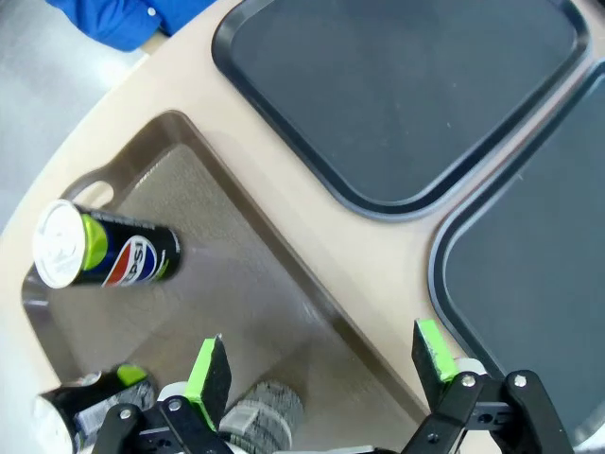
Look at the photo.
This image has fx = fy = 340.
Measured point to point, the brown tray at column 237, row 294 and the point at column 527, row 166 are 259mm apart.
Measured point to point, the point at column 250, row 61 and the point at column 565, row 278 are 332mm apart.
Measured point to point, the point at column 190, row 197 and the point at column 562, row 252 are 317mm apart.
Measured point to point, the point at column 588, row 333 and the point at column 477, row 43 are 275mm apart.
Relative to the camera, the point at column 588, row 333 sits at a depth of 213mm.
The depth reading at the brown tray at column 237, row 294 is 265mm.
